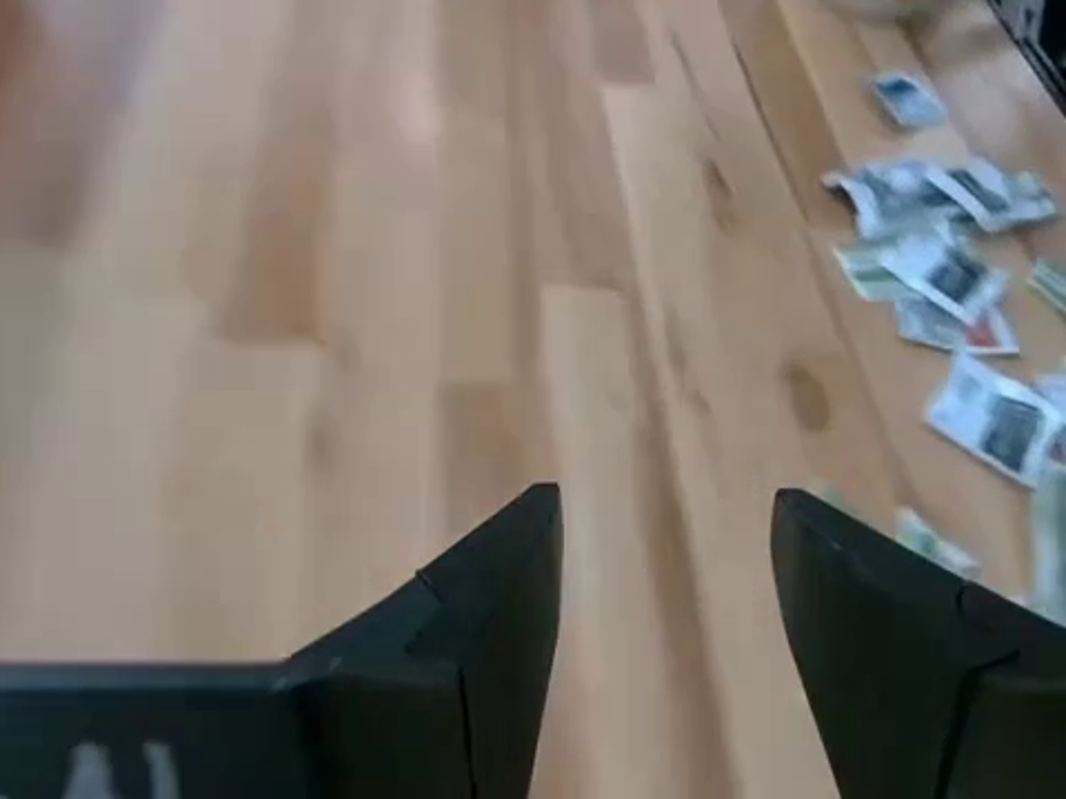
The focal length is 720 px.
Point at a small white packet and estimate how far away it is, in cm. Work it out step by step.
Pixel: (989, 411)
Opposite edges: (940, 389), (1049, 449)
Size in pixels = sqrt((1049 - 940)**2 + (449 - 389)**2) = 124 px
Real size ~ 5.2 cm
Depth = focal length * real size / size in pixels = 720 * 5.2 / 124 = 30.2 cm
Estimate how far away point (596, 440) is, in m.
0.271
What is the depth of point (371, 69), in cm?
35.5
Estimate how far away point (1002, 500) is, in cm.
29.3
